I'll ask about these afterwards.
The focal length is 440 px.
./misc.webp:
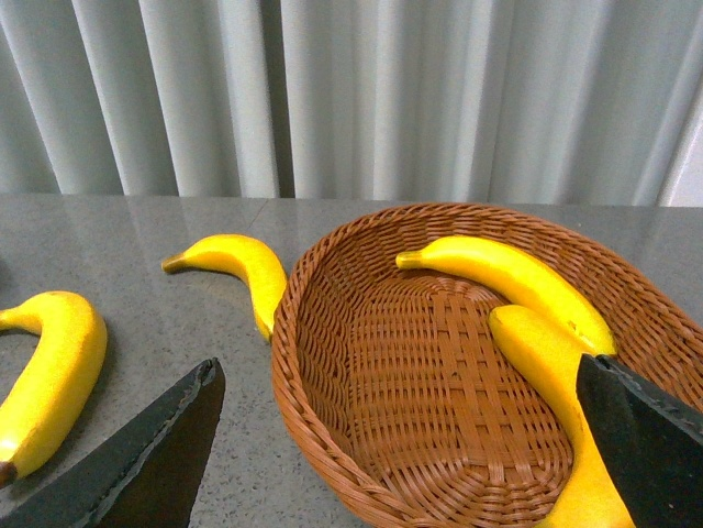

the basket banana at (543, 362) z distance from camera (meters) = 0.272
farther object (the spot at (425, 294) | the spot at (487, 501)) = spot at (425, 294)
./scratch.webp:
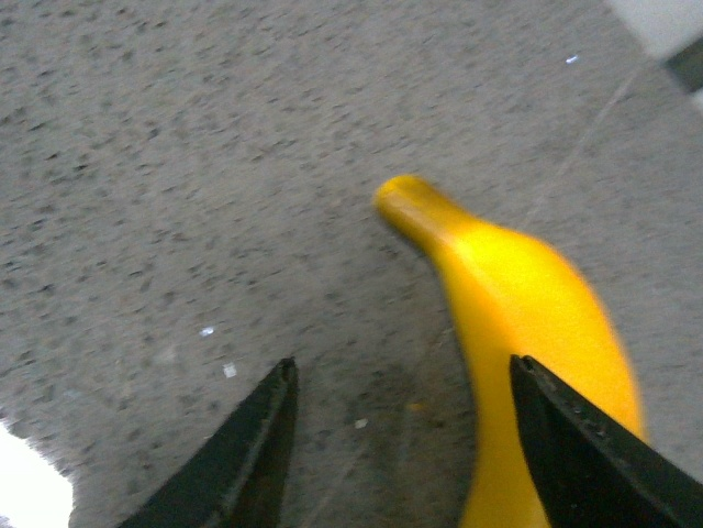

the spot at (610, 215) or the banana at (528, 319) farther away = spot at (610, 215)
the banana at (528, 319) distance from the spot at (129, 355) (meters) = 0.099
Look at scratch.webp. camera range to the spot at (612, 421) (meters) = 0.076
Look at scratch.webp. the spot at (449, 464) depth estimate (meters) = 0.124
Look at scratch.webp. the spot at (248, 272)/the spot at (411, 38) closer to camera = spot at (248, 272)
